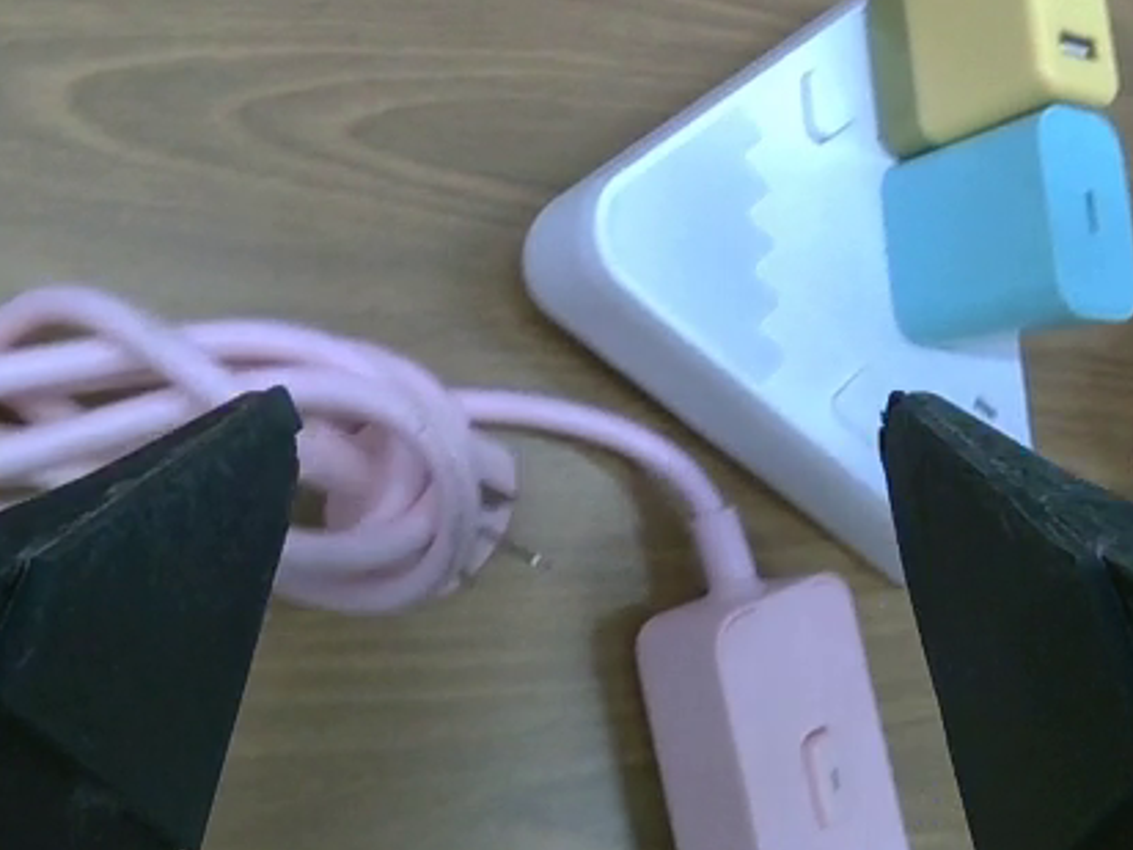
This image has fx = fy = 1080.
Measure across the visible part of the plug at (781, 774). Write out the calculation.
Actual span ≈ 4.7 cm
Opposite edges: (668, 799), (885, 753)
Span in the image = √((885 - 668)² + (799 - 753)²) = 222 px
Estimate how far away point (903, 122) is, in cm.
23.4
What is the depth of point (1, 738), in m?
0.083
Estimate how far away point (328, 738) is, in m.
0.214
